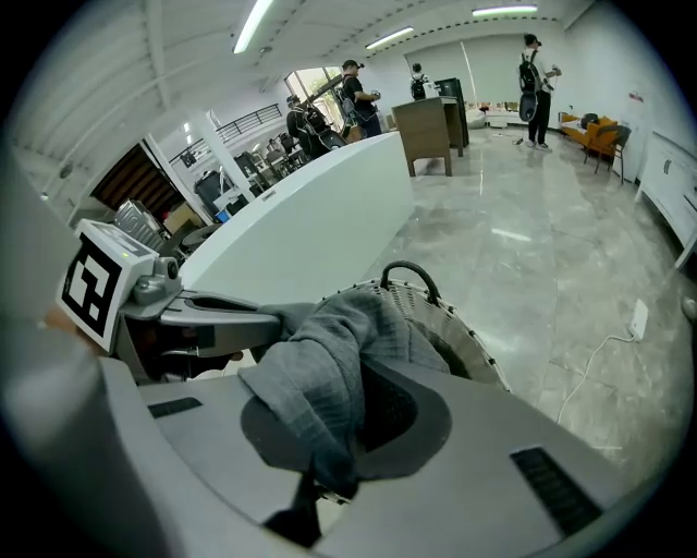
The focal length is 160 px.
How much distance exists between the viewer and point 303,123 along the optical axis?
5.851 ft

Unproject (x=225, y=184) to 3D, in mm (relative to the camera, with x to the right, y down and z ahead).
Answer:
(-2494, -1723, 2579)

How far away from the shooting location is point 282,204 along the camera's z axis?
496 mm

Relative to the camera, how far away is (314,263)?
0.653 m

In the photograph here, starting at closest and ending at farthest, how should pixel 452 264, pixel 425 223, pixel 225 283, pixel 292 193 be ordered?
pixel 225 283, pixel 292 193, pixel 452 264, pixel 425 223

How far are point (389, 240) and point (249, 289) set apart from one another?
81.1 cm

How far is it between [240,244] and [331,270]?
0.390 meters

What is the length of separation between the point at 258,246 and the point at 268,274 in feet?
0.325

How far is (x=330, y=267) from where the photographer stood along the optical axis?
2.369 feet

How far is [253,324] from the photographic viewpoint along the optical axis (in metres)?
0.129

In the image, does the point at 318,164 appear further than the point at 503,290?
Yes

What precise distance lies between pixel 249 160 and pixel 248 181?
49.1cm

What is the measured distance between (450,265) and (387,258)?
1.121 feet

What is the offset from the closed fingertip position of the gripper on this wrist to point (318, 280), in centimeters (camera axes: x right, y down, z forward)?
(-13.5, -1.5, 58.5)

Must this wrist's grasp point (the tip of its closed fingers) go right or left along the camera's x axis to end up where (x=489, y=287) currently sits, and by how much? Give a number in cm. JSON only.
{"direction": "right", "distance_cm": 59.9}

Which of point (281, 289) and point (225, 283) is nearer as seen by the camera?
point (225, 283)

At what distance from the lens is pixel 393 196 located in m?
0.929

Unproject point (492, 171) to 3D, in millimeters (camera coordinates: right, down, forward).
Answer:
(1374, -978, 1170)

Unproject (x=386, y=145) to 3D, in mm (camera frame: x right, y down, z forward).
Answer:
(185, -688, 764)

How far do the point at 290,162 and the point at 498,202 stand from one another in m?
3.768

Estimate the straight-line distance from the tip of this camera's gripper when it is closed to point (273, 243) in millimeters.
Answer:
498

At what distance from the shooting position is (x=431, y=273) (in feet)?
2.483

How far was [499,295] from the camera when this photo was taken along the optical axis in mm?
548

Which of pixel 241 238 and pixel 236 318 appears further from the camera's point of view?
pixel 241 238

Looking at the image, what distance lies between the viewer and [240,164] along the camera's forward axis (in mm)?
2500

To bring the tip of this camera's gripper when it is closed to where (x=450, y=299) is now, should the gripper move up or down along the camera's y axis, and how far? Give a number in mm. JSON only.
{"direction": "down", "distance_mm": 63}

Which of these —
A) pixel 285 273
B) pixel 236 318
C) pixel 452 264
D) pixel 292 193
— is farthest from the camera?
pixel 452 264
